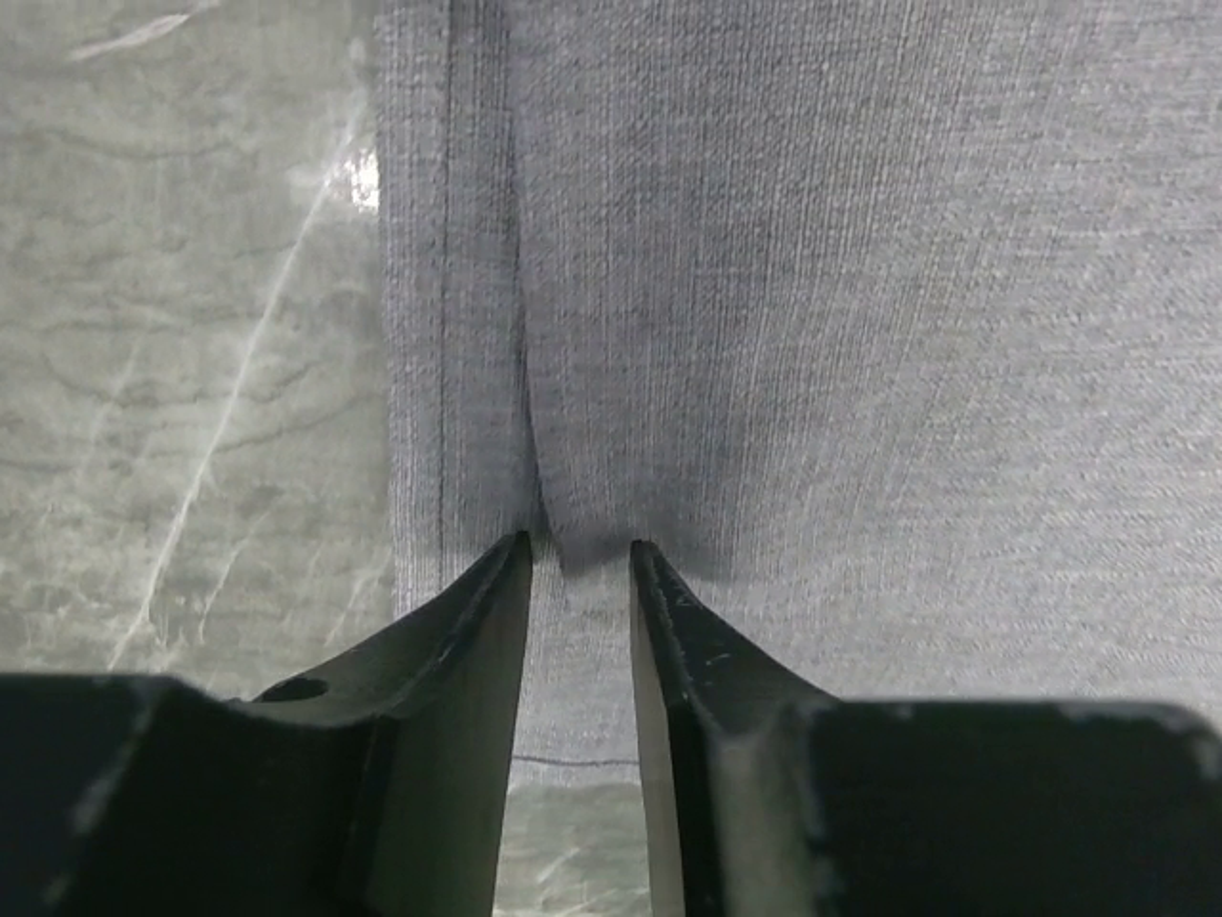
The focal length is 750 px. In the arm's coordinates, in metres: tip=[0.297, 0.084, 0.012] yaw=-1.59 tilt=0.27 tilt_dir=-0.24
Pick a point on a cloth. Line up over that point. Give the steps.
Cloth: at (825, 297)
Spot straight below the gripper: (578, 539)
Error right in the image ≈ 0.042 m
Error up in the image ≈ 0.053 m
Image right, in the arm's axes = (cos(yaw), sin(yaw)) = (cos(-1.59), sin(-1.59)) = (-0.019, -1.000)
Image up, in the arm's axes = (-sin(yaw), cos(yaw)) = (1.000, -0.019)
Move = error right × image right + error up × image up = 0.042 × (-0.019, -1.000) + 0.053 × (1.000, -0.019) = (0.052, -0.043) m
New position = tip + move = (0.297, 0.084) + (0.052, -0.043) = (0.349, 0.041) m
Distance to move = √(0.052² + (-0.043)²) = 0.067 m
Lined up to begin with (within 0.02 m)? 0.067 ≥ 0.02, so no
